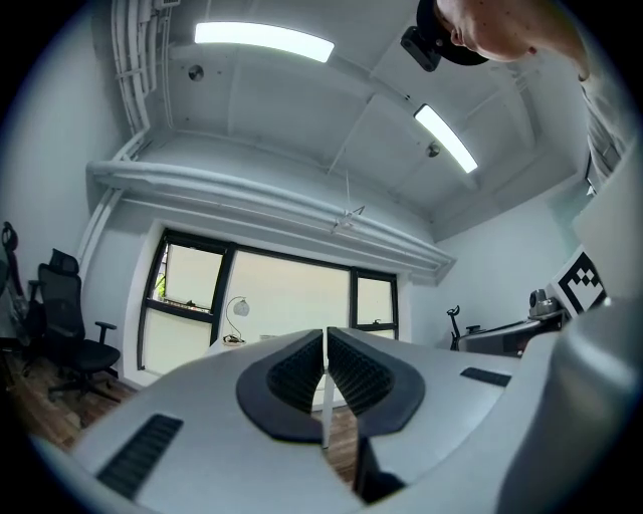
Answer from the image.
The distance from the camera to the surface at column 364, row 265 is two hundred seventeen centimetres.
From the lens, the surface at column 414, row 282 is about two hundred thirty-seven centimetres away.
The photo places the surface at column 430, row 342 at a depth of two hundred seventeen centimetres.
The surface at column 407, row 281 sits two hundred thirty-one centimetres from the camera.
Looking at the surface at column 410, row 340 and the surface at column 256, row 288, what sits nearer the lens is the surface at column 256, row 288.
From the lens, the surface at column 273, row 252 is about one hundred eighty-five centimetres away.
